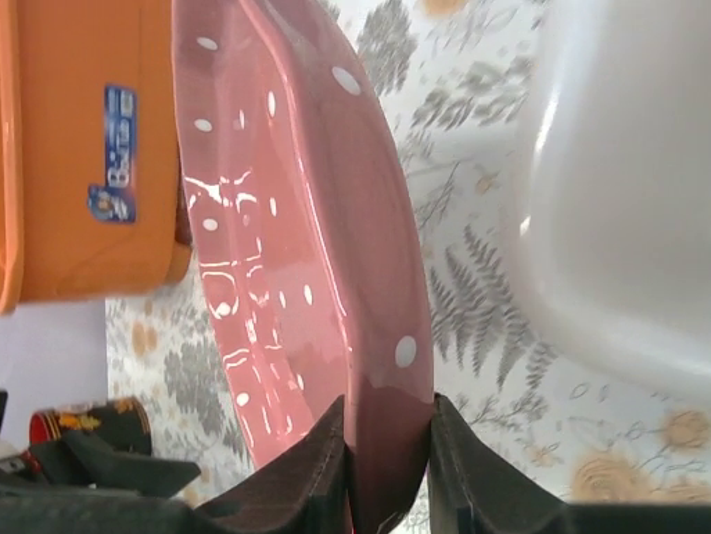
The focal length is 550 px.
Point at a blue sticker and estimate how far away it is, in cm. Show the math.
Pixel: (110, 199)
Endpoints: (111, 222), (113, 85)
Span in the image = √((113 − 111)² + (222 − 85)²) = 137 px
Real span ≈ 12.0 cm
Depth = focal length × real span / span in the image = 550 × 12.0 / 137 = 48.2 cm
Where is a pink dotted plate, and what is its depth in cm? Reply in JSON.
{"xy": [297, 267], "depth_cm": 20.8}
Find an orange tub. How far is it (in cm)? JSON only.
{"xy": [67, 162], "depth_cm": 45.9}
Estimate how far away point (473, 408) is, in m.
0.342
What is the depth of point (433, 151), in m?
0.348
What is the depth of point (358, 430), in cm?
11.5
